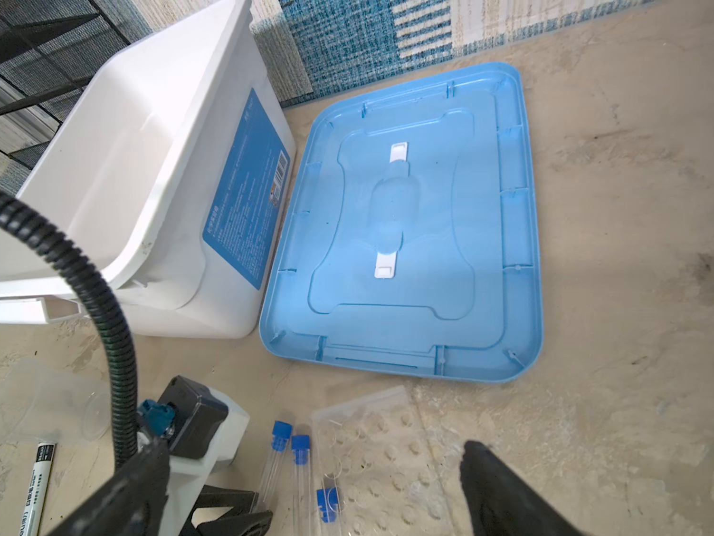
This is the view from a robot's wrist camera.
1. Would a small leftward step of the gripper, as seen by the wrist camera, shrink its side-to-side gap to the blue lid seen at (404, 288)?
no
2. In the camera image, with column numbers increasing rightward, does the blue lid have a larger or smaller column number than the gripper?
larger
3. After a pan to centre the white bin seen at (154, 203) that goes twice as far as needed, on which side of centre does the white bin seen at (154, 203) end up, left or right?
right
